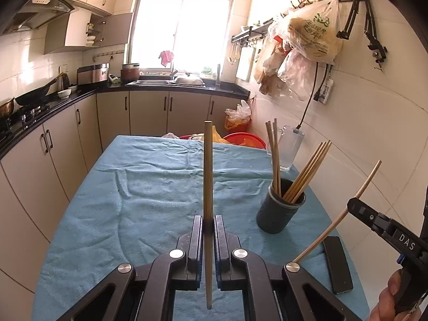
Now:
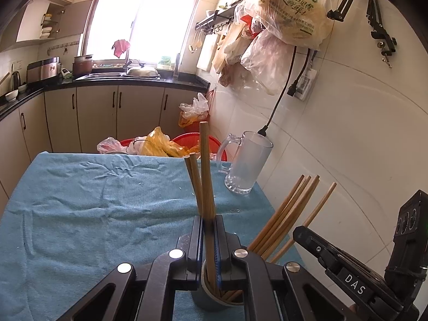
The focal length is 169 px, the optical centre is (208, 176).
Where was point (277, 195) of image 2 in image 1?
hidden
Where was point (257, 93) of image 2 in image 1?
[291, 100]
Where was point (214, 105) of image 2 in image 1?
[255, 110]
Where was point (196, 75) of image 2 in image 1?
[236, 84]
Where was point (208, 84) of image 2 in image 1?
[248, 92]
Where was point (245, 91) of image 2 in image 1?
[281, 98]
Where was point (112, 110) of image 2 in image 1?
[163, 112]
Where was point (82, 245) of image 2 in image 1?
[177, 189]
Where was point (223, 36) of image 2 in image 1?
[259, 50]
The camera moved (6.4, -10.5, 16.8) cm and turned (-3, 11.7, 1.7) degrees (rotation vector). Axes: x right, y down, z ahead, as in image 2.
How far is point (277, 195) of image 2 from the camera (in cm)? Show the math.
In image 1: hidden, so can't triangulate
Depth by eye ≈ 57.0 cm
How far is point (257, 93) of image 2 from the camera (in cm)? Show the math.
In image 1: (291, 100)
Lens distortion: too large to triangulate
Depth by eye ≈ 66.4 cm
